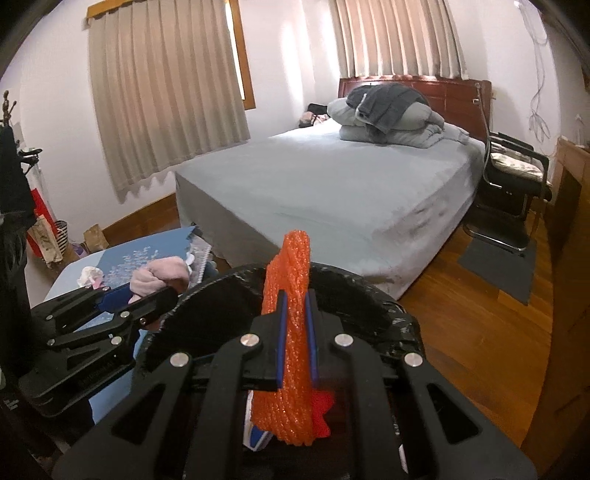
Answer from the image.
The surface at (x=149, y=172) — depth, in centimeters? Approximately 177.2 cm.
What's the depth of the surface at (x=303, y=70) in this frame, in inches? Approximately 94.4 in.
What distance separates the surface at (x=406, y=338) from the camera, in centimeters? Approximately 19.3 cm.
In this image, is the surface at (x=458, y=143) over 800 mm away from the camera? Yes.
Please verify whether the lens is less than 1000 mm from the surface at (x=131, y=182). No.
